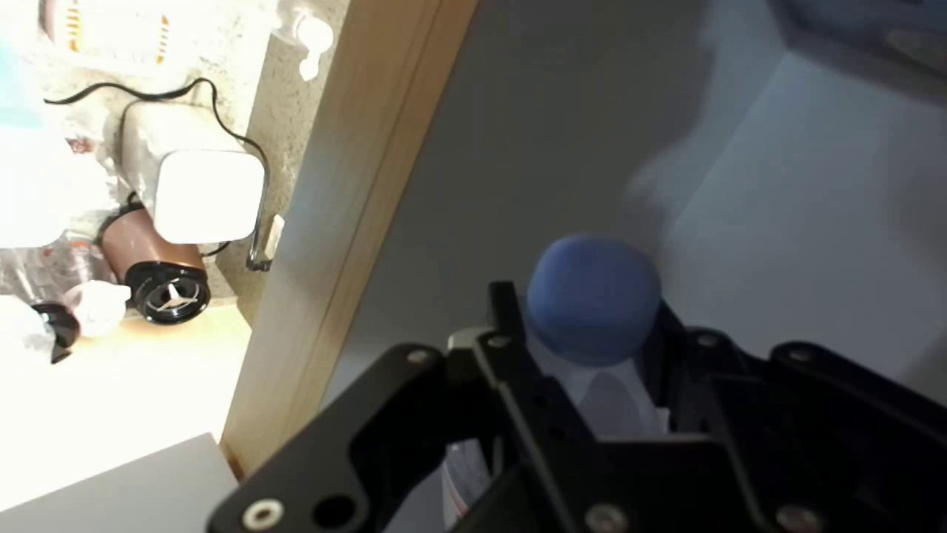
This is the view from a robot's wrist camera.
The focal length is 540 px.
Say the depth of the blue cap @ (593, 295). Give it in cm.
15.0 centimeters

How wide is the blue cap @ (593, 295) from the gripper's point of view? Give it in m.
0.036 meters

